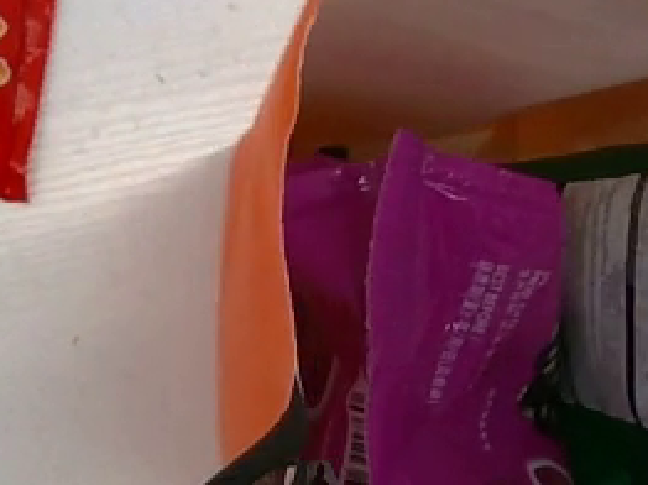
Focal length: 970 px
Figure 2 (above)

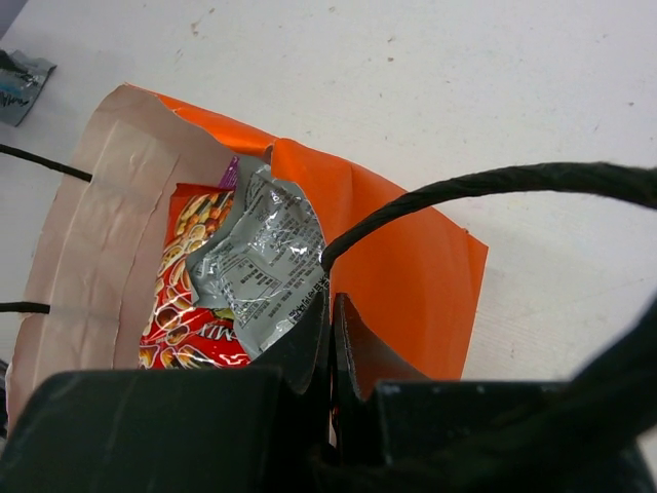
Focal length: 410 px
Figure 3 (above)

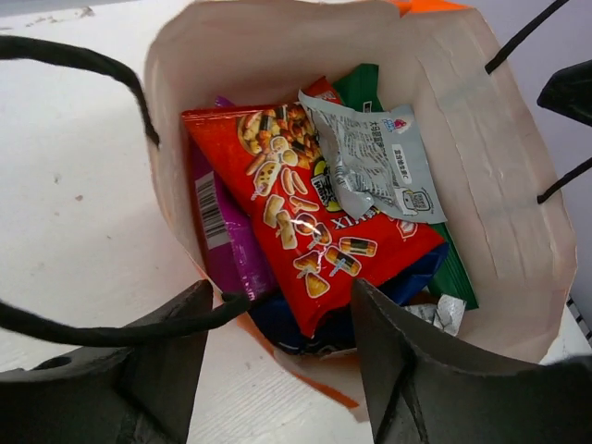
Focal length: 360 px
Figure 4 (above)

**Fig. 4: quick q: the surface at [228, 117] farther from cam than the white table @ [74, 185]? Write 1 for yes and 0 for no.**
0

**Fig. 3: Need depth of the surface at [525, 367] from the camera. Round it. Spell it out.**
Thirty-five centimetres.

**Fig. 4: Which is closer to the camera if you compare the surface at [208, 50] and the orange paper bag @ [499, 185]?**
The surface at [208, 50].

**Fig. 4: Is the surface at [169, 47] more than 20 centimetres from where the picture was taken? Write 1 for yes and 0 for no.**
0

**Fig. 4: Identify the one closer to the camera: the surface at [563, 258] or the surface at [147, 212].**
The surface at [563, 258].

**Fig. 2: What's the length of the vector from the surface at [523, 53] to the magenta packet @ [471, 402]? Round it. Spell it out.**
Seven centimetres.

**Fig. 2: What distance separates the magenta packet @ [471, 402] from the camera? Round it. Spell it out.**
Nineteen centimetres.

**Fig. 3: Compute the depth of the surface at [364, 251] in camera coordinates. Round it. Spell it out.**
Sixteen centimetres.

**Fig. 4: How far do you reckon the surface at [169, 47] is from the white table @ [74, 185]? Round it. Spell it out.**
Twenty-six centimetres.

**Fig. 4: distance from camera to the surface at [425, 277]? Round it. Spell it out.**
Twenty-three centimetres.

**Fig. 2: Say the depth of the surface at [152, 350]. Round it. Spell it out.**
Thirty-seven centimetres.

